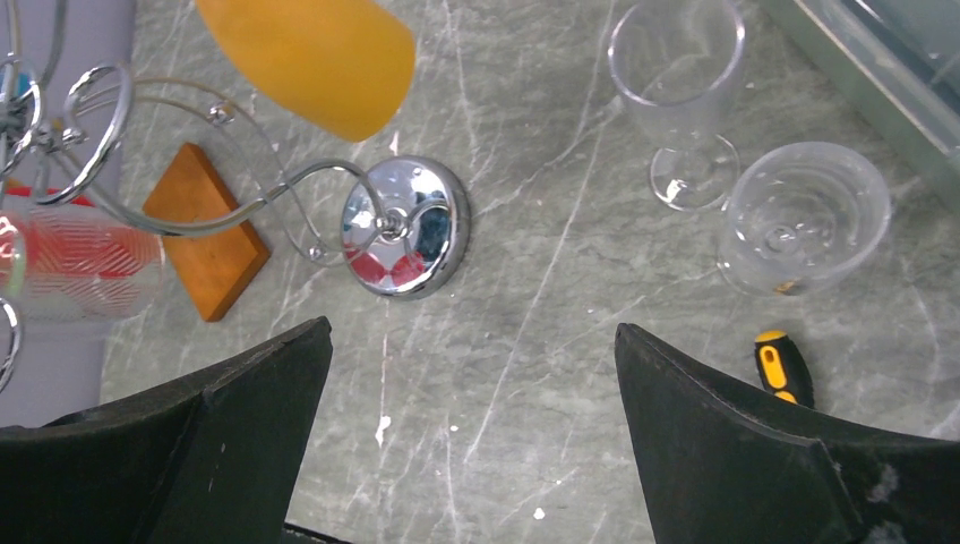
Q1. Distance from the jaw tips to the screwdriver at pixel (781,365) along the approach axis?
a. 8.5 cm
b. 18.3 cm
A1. a

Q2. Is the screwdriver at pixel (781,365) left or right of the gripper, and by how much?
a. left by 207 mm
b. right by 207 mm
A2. b

